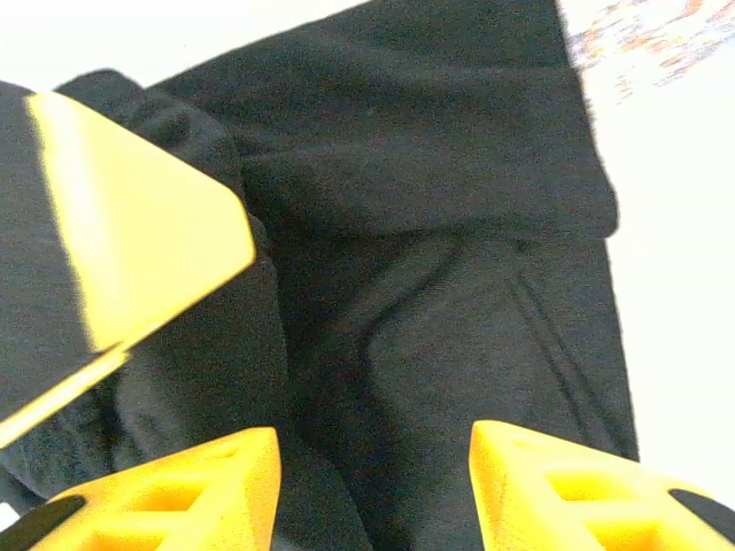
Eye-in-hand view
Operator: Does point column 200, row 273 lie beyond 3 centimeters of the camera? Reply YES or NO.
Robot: YES.
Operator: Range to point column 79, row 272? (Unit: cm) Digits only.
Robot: 5.5
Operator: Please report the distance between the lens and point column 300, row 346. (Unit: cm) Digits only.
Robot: 19.0
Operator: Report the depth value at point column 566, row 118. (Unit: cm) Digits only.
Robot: 16.7
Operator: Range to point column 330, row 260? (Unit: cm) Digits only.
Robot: 18.8
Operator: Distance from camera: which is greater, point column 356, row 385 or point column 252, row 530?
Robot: point column 356, row 385
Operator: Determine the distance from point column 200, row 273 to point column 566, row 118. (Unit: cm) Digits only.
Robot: 15.1
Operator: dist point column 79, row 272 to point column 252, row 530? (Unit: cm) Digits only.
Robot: 5.1
